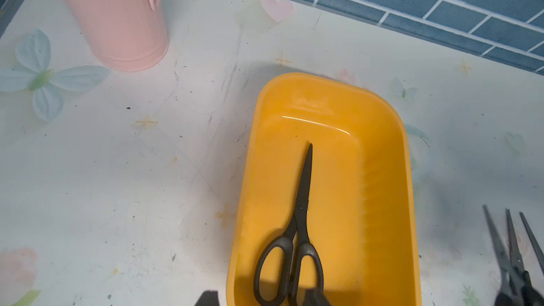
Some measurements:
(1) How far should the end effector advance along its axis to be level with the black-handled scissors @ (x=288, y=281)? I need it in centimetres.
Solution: approximately 9.7 centimetres
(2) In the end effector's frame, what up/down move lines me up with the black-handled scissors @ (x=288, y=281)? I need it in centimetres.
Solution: down: 12.5 centimetres
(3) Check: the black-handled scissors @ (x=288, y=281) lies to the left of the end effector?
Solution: no
